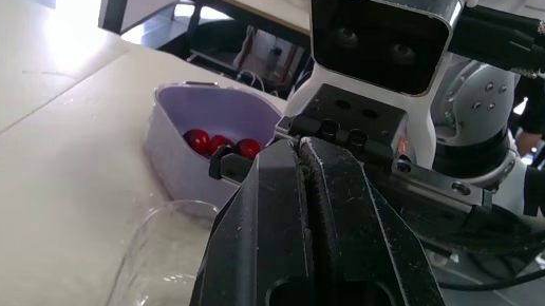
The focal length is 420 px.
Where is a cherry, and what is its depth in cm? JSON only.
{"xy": [196, 137], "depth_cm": 46.1}
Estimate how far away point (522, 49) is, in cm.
11.5
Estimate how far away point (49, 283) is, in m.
0.285
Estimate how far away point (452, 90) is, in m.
0.233
